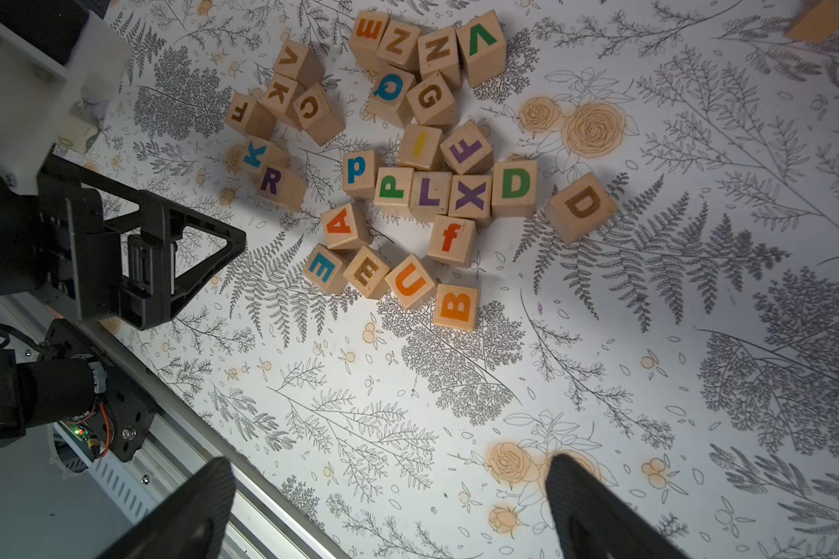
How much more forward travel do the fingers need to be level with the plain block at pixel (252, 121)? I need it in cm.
27.8 centimetres

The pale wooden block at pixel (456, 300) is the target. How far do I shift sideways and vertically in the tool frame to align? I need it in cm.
Right: 4.9 centimetres; down: 2.2 centimetres

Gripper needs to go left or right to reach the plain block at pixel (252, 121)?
Left

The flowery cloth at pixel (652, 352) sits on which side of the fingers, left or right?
Right

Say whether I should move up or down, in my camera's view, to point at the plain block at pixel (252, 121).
Up

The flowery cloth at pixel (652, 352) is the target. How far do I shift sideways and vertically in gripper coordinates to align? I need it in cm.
Right: 17.8 centimetres; down: 4.4 centimetres

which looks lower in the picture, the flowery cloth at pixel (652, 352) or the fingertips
The fingertips

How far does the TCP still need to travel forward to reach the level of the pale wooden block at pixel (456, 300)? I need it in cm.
14.1 centimetres

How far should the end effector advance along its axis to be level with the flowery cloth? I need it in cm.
11.6 centimetres

